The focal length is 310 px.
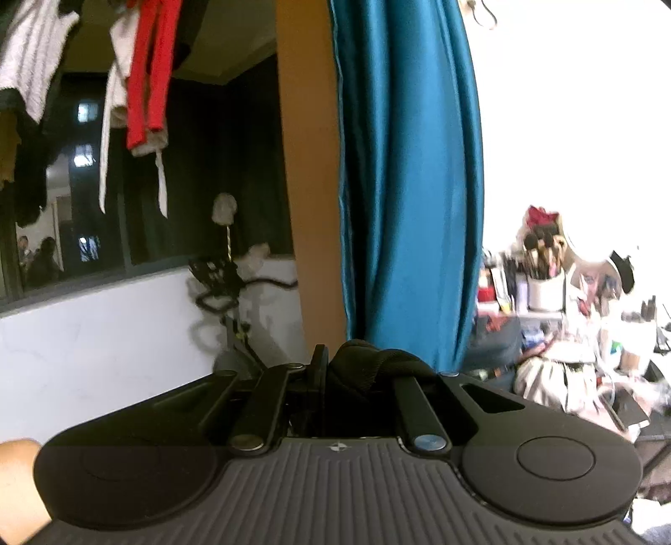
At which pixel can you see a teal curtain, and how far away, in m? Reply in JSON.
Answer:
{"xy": [407, 189], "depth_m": 0.437}

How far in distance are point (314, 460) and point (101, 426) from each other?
52mm

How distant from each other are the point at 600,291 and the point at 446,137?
738mm

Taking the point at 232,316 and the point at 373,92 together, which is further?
the point at 232,316

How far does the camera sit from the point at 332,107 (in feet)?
1.744

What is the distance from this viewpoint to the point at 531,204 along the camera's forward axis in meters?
0.880

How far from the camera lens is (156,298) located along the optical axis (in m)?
1.563

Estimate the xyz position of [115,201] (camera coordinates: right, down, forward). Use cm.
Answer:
(-122.0, -41.9, 134.1)

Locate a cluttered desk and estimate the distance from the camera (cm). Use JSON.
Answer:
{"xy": [587, 319], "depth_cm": 69.3}

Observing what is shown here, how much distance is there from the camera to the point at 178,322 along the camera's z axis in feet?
5.508

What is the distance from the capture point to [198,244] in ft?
5.820

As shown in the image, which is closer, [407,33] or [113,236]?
[407,33]

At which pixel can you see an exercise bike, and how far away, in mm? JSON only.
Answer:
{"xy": [225, 302], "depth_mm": 1360}

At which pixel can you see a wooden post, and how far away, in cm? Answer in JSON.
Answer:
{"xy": [305, 167], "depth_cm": 63.1}

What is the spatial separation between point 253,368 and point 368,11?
1.496 metres

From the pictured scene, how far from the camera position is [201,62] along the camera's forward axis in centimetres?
149.6

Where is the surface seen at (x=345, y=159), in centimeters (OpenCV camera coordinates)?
(0.8, -17.5, 43.9)

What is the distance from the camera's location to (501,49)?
0.793 metres

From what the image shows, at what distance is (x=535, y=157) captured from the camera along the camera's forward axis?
83.8 cm

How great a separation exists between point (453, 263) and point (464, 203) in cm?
11.0

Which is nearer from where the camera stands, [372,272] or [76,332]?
[372,272]
